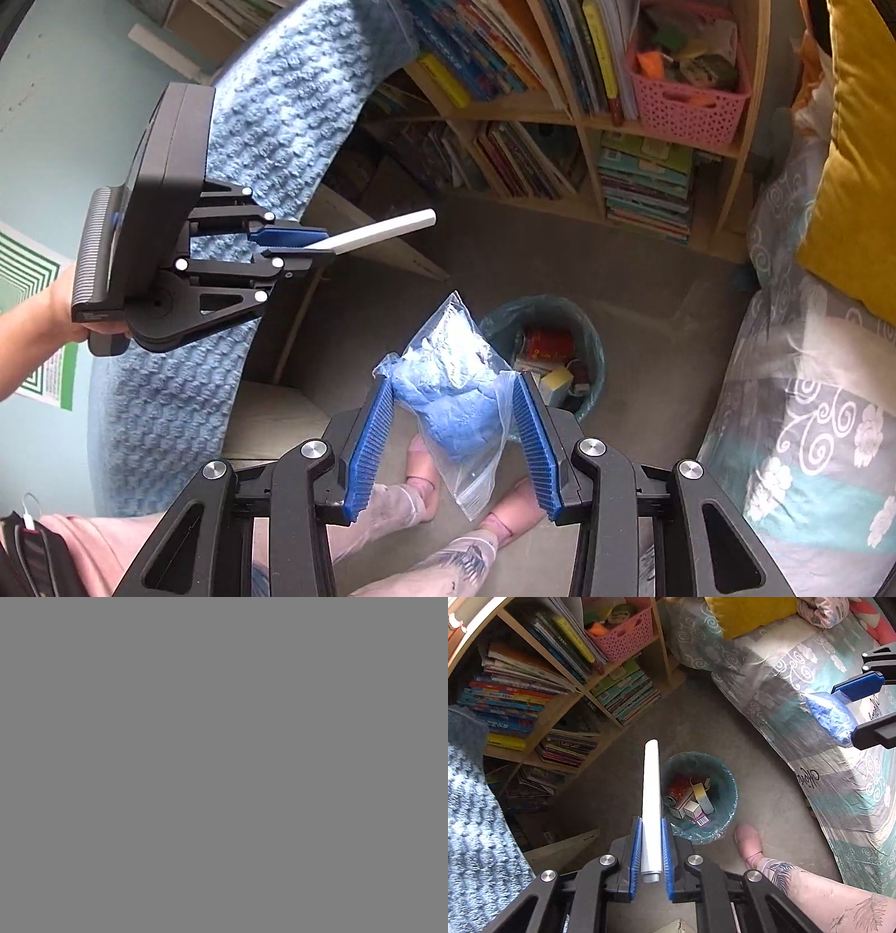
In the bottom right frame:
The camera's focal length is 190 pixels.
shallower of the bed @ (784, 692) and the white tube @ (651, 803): The white tube
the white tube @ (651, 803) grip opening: 1.2 centimetres
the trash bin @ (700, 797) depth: 60.2 centimetres
